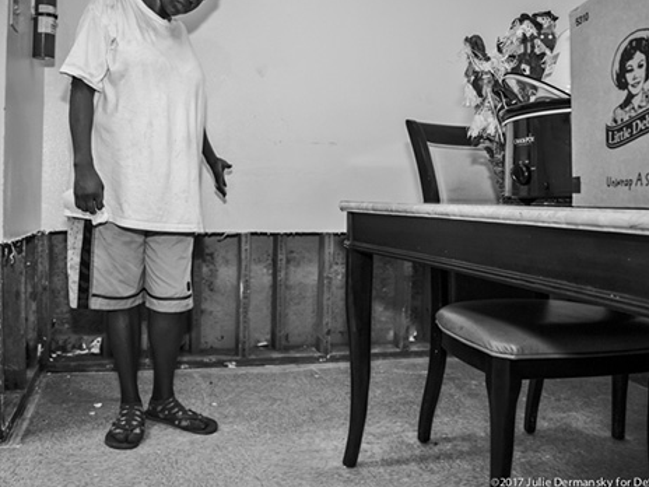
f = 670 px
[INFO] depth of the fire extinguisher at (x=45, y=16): 2.53m.
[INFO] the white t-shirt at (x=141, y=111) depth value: 2.14m.
